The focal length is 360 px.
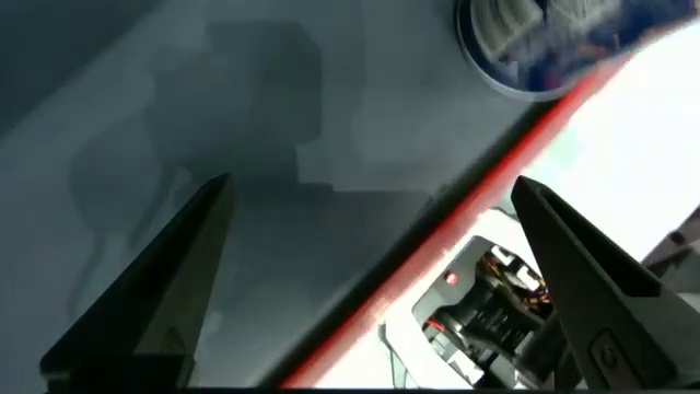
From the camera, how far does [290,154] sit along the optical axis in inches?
6.06

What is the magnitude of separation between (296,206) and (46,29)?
12.7 cm

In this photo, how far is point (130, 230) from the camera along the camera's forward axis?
0.486 ft

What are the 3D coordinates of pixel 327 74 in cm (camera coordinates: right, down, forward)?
(-0.9, -5.6, 15.6)

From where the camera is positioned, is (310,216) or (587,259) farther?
(310,216)

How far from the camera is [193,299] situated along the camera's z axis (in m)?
0.09

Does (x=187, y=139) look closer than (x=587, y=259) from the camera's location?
No

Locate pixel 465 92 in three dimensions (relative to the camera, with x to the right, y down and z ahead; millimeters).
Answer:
(52, -50, 159)

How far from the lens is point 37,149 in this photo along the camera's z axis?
0.15 m

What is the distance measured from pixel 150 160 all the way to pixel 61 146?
0.04m

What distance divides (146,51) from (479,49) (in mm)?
142

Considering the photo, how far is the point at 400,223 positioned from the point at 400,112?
0.160ft

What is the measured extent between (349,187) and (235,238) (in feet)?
0.17

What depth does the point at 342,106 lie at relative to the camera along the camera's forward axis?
0.16m

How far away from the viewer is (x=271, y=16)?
0.15m

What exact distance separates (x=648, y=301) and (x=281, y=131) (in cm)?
13.1

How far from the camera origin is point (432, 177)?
157mm

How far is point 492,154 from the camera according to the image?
161 mm

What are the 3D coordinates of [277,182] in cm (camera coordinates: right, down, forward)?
(-3.0, -0.9, 15.3)

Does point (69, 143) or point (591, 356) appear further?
point (69, 143)

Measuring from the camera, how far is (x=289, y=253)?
152 millimetres
